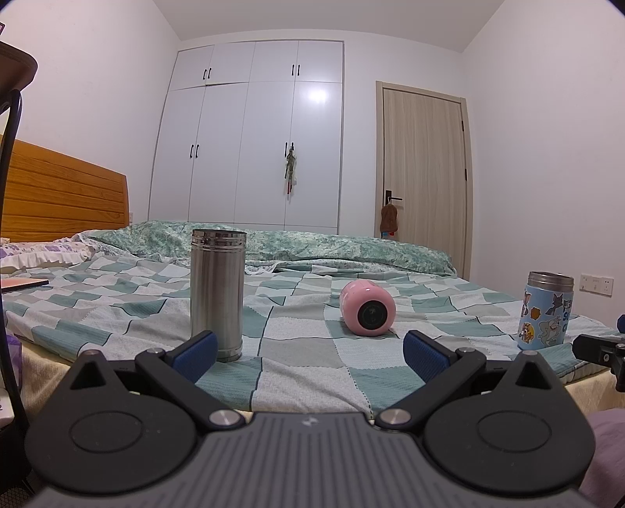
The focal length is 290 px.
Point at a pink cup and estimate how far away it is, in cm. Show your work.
Position in the image: (367, 307)
Edges: (340, 307), (395, 307)
Apparent span = 395 - 340 = 55 px
Physical span ~ 8.6 cm
Distance from the camera = focal length * physical span / apparent span = 290 * 8.6 / 55 = 45.3 cm
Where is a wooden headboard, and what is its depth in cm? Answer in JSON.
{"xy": [92, 194], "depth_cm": 149.1}
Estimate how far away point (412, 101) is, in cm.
232.3
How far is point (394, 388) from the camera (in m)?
0.253
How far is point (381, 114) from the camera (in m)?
2.334
